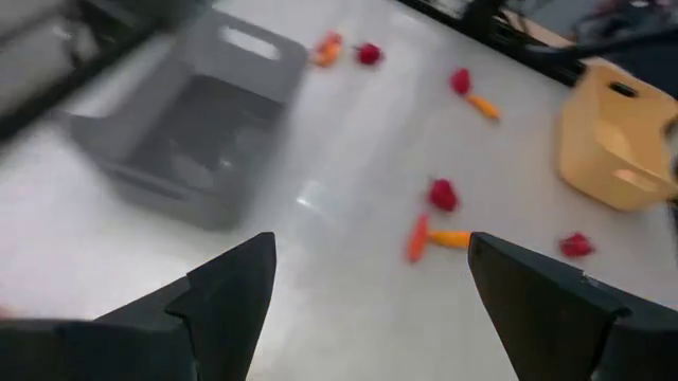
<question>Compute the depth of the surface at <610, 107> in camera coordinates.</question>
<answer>It's about 21.6 inches away.</answer>
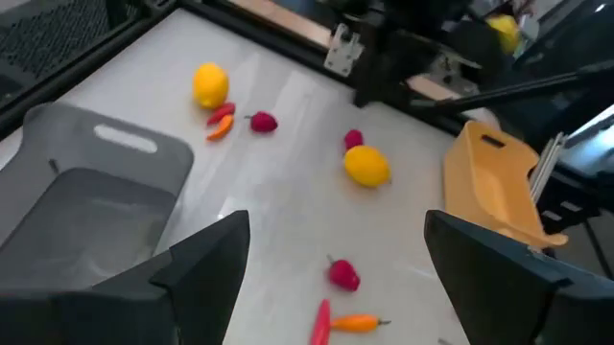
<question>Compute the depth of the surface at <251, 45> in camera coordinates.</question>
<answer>It's about 22.5 inches away.</answer>
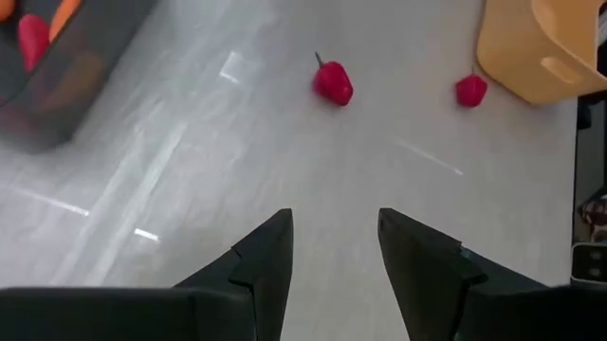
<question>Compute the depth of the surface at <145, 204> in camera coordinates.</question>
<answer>It's about 8.2 inches away.</answer>
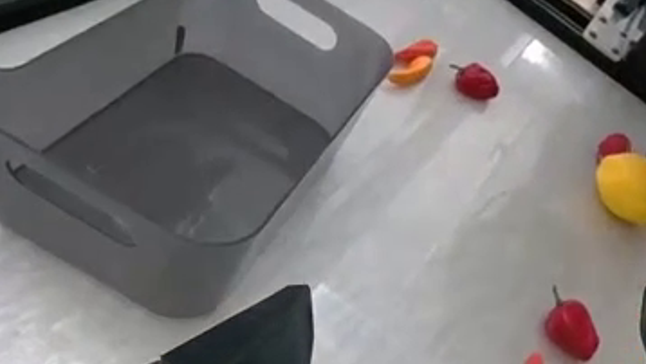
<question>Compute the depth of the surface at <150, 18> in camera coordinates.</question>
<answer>It's about 14.6 inches away.</answer>
